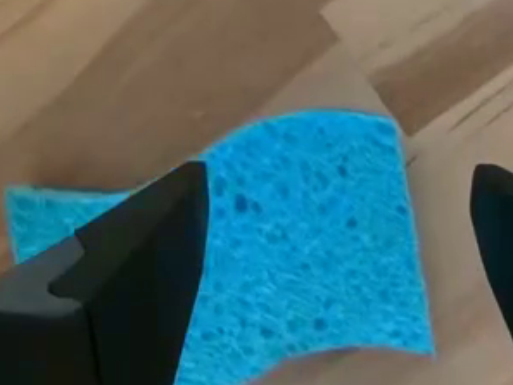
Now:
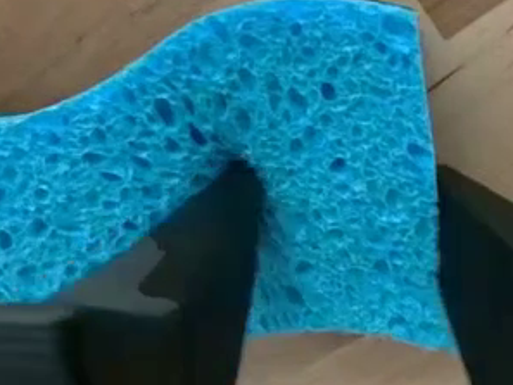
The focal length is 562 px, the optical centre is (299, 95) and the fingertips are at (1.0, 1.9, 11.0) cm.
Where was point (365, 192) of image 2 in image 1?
[370, 241]
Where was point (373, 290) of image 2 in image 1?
[378, 313]
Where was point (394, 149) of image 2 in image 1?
[388, 210]
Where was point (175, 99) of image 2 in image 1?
[231, 176]
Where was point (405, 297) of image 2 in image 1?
[400, 315]
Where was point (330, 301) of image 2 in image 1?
[347, 324]
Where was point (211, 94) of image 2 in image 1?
[260, 173]
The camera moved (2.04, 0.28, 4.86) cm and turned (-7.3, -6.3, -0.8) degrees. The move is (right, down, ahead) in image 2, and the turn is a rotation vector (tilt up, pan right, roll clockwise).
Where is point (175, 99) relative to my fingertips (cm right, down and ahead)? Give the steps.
Match in image 1: (231, 176)
Lens distortion: small
With the camera's turn undone = (231, 176) rotated by (7.3, 6.3, 0.8) degrees = (293, 103)
Shift in x = 293 − 175 = 118 px
Pixels from centre = 293 − 299 = -6 px
Depth = (focal length × move right − pixels from centre × move ahead) / shift = (562 × 2.04 − (-6) × 4.86) / 118 = (1146.48 − (-29.16)) / 118 = 1175.64 / 118 = 10.0 cm
Right of the camera = (x − centre x) × depth / focal length = (175 − 299) × 10.0 / 562 = -2.2 cm
Down from the camera = (y − centre y) × depth / focal length = (99 − 95) × 10.0 / 562 = 0.1 cm
From the fingertips = (right, down, depth) − fingertips = (-2.2, 0.1, 10.0) − (1.0, 1.9, 11.0) = (-3.2, -1.8, -1.0) cm
Between the fingers? no
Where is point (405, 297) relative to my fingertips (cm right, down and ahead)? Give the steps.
Match in image 1: (400, 315)
Lens distortion: small
With the camera's turn undone = (400, 315) rotated by (7.3, 6.3, 0.8) degrees = (457, 242)
Shift in y = 242 − 297 = -55 px
Pixels from centre = 242 − 95 = 147 px
Depth = (focal length × move down − pixels from centre × move ahead) / shift = (562 × 0.28 − 147 × 4.86) / (-55) = (157.36 − 714.42) / (-55) = -557.06 / (-55) = 10.1 cm
Right of the camera = (x − centre x) × depth / focal length = (405 − 299) × 10.1 / 562 = 1.9 cm
Down from the camera = (y − centre y) × depth / focal length = (297 − 95) × 10.1 / 562 = 3.6 cm
From the fingertips = (right, down, depth) − fingertips = (1.9, 3.6, 10.1) − (1.0, 1.9, 11.0) = (0.9, 1.7, -0.9) cm
Between the fingers? maybe
